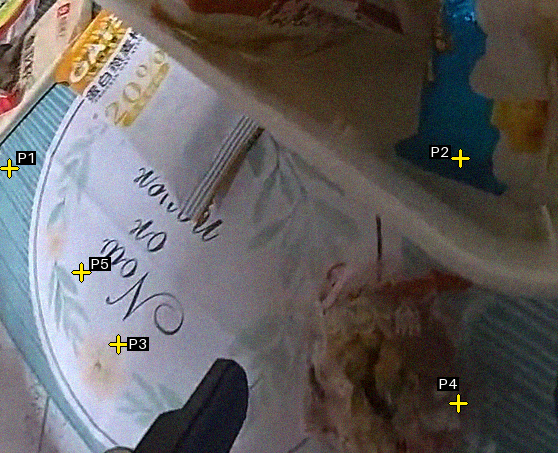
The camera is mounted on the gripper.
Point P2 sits 11.3 cm from the camera.
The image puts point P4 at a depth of 12.9 cm.
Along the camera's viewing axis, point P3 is 20.1 cm out.
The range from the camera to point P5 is 21.6 cm.
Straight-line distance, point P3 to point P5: 4.1 cm.
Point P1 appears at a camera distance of 26.2 cm.
